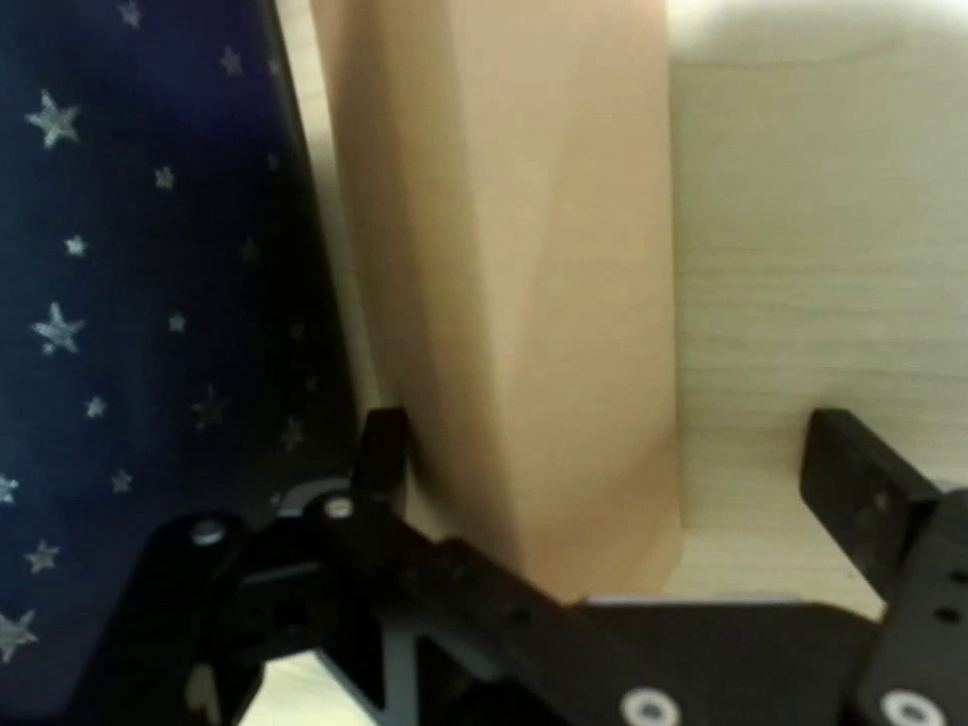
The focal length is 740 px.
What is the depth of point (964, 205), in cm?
13.3
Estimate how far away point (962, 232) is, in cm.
13.4
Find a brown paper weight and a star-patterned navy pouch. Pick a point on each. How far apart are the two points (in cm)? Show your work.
Brown paper weight: at (527, 253), depth ≈ 11.9 cm
Star-patterned navy pouch: at (54, 304), depth ≈ 12.2 cm
Offset across the image ≈ 7.8 cm
Depth offset = 12.2 - 11.9 = 0.3 cm
Distance = √(offset across the image² + depth offset²) = √(7.8² + 0.3²) = 7.8 cm
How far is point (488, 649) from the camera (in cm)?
8.0
